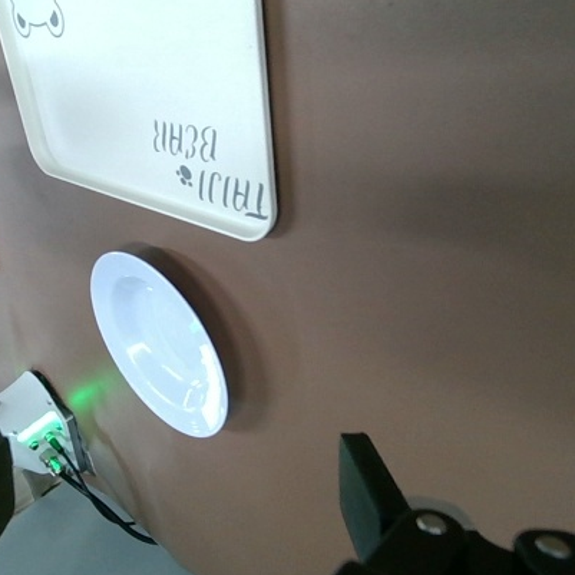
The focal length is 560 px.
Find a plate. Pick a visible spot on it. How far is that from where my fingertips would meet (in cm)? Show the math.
Where the fingertips would meet: pixel (177, 442), depth ≈ 16.4 cm
Plate: pixel (161, 343), depth ≈ 62.1 cm
Ahead = object depth − fingertip depth = 62.1 − 16.4 = 45.7 cm
Right of the fingertips ≈ -4.8 cm
Down from the fingertips ≈ 5.6 cm
Straight-line distance = √(ahead² + right² + down²) = √(45.7² + (-4.8)² + 5.6²) = 46.3 cm
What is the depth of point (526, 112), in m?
0.267
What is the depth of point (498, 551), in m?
0.104
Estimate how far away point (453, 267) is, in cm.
33.0
